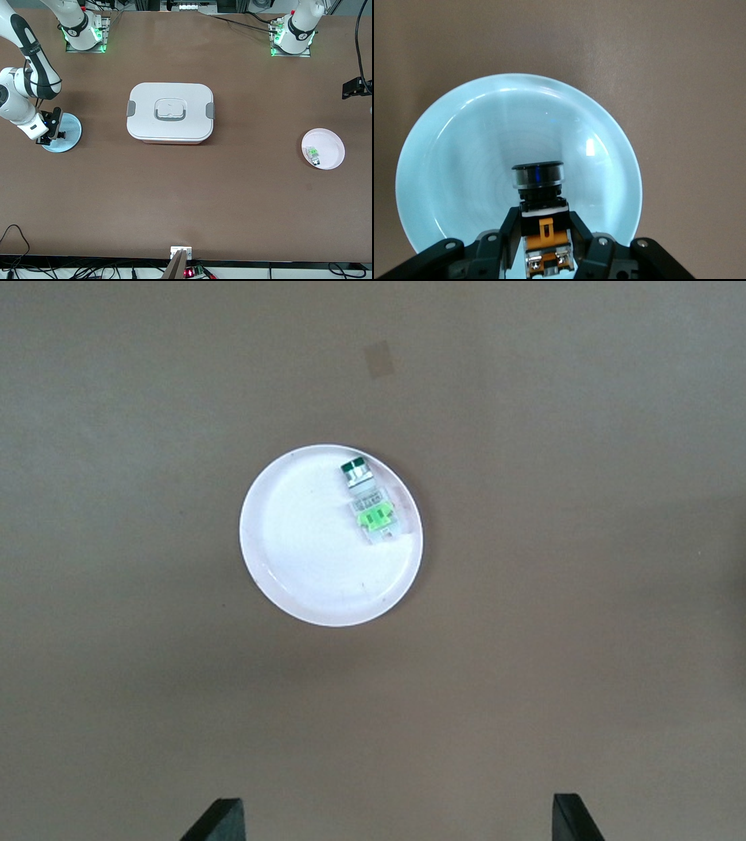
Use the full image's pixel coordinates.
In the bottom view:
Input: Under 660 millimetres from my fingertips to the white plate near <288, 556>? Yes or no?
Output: yes
